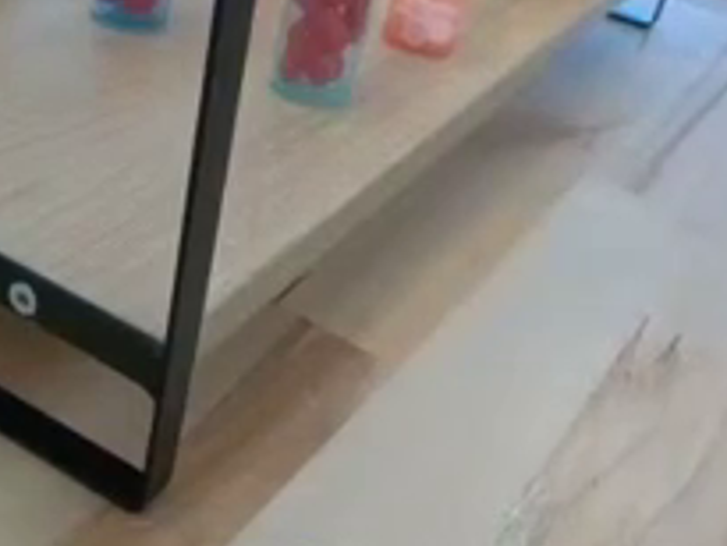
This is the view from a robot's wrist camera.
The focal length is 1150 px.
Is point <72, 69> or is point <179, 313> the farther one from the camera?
point <72, 69>
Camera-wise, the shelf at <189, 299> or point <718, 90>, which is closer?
shelf at <189, 299>
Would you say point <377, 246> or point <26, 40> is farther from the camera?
point <377, 246>
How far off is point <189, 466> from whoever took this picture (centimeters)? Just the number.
24.9
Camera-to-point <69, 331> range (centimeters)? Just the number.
21.7
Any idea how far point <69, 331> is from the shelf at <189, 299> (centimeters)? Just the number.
2.7
